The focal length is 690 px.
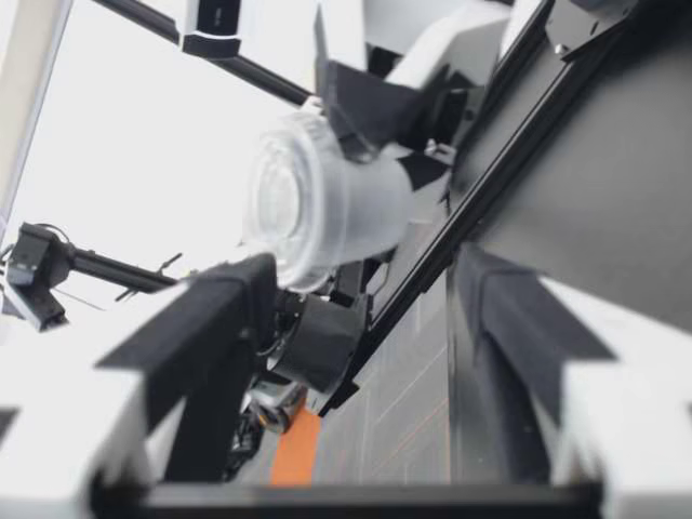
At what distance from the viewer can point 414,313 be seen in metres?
0.720

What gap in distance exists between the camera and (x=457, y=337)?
57.9 cm

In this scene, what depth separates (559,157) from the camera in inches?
21.80

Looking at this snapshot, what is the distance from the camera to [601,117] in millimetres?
516

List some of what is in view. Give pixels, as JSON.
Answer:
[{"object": "cup", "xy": [315, 205]}]

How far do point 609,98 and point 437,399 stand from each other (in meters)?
0.269

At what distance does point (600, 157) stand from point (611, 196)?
0.168ft

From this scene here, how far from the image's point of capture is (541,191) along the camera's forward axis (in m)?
0.556

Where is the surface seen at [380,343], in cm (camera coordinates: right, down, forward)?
(4.2, 8.2, 76.8)

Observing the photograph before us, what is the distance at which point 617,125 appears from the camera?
483 mm

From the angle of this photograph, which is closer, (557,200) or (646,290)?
(646,290)

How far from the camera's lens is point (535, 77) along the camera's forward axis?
69.0 centimetres

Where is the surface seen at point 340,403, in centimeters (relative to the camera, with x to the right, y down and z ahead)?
(-0.3, 15.2, 78.1)

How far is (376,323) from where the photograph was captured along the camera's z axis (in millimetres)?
754

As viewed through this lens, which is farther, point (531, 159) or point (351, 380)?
point (351, 380)

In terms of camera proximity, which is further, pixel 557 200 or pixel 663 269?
pixel 557 200

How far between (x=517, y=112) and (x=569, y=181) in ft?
0.641

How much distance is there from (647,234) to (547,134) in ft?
0.759
